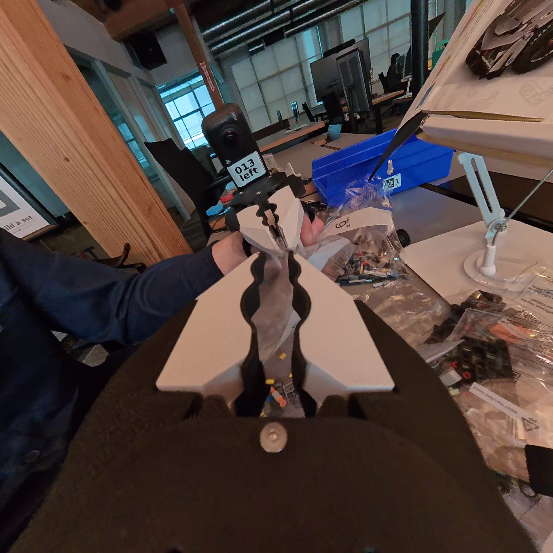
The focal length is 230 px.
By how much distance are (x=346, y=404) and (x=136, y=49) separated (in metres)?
6.226

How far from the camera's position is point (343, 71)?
57.17 inches

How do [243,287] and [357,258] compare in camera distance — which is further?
[357,258]

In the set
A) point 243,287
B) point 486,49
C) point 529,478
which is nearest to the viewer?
point 243,287

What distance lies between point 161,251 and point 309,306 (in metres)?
0.756

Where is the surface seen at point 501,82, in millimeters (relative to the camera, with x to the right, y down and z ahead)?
(186, -160, 191)

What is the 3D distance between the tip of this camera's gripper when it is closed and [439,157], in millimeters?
559

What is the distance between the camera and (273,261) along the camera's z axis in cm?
19.4

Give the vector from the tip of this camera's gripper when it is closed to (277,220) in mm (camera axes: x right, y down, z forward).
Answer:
(0, -32, 44)

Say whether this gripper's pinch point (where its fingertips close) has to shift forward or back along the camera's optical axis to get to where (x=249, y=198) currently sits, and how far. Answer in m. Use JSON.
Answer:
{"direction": "forward", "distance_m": 0.103}

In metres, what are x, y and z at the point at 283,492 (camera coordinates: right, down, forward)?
(0.001, 0.039, 0.042)

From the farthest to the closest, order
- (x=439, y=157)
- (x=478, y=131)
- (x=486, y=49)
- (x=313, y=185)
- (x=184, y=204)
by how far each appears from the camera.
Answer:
1. (x=184, y=204)
2. (x=313, y=185)
3. (x=439, y=157)
4. (x=486, y=49)
5. (x=478, y=131)

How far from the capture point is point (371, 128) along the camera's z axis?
13.945 ft

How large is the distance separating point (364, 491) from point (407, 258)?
0.375m

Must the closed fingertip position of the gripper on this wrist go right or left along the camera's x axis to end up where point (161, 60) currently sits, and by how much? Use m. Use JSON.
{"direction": "left", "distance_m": 2.193}

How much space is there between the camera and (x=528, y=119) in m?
0.166

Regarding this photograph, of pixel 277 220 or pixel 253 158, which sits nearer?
pixel 277 220

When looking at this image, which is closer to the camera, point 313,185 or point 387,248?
point 387,248

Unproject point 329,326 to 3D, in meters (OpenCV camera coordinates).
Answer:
(0.019, 0.018, 0.082)

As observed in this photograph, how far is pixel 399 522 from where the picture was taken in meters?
0.039

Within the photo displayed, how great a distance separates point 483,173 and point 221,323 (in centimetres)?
36.9

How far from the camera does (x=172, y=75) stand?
15.115 ft

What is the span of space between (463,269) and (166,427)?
37.4cm

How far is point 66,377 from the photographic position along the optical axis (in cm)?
34.9

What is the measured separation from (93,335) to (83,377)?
73mm

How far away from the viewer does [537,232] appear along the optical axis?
312 mm

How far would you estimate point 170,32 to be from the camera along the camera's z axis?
4272 mm
